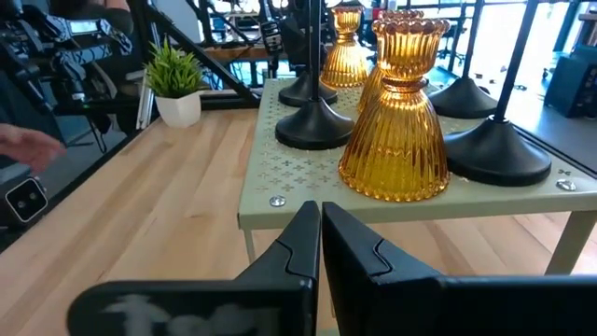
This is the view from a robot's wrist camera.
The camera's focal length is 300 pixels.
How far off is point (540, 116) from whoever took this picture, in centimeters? It's about 291.4 centimeters away.
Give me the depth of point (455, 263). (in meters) Around 0.302 meters.
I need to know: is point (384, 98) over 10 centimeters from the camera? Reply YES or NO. YES
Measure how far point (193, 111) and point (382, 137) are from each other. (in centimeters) The distance is about 56.8 centimeters.
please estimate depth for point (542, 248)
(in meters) I'd say 0.315 meters.
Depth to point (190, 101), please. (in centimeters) Maybe 64.3 centimeters.
